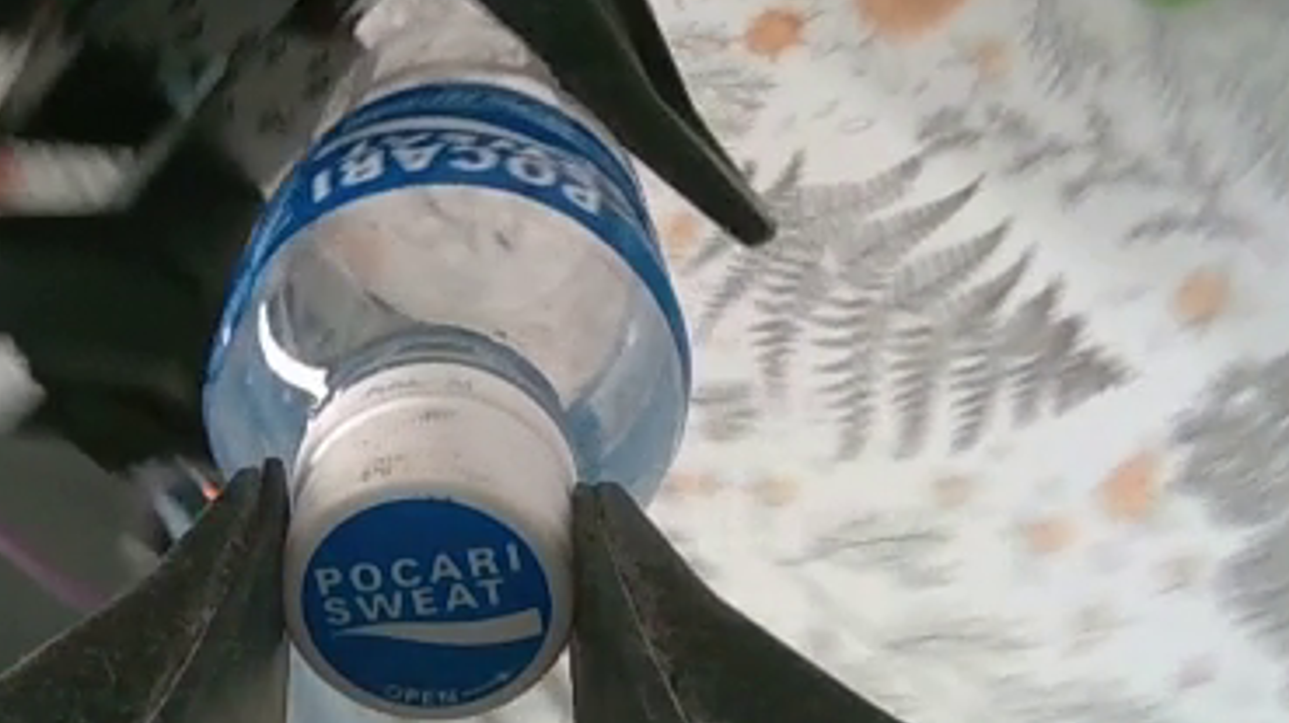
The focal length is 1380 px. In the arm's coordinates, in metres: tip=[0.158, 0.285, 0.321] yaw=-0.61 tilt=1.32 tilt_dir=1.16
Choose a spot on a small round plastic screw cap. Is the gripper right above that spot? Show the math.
Small round plastic screw cap: pixel (427, 581)
Where the gripper would land: (437, 499)
Error right in the image ≈ 0.022 m
Error up in the image ≈ -0.016 m
Image right, in the arm's axes = (cos(yaw), sin(yaw)) = (cos(-0.61), sin(-0.61)) = (0.820, -0.573)
Image up, in the arm's axes = (-sin(yaw), cos(yaw)) = (0.573, 0.820)
Move = error right × image right + error up × image up = 0.022 × (0.820, -0.573) + (-0.016) × (0.573, 0.820) = (0.009, -0.026) m
Goal = tip + move = (0.158, 0.285) + (0.009, -0.026) = (0.167, 0.259) m
Distance to move = √(0.009² + (-0.026)²) = 0.028 m
Lined up (within 0.02 m)? 0.028 ≥ 0.02, so no
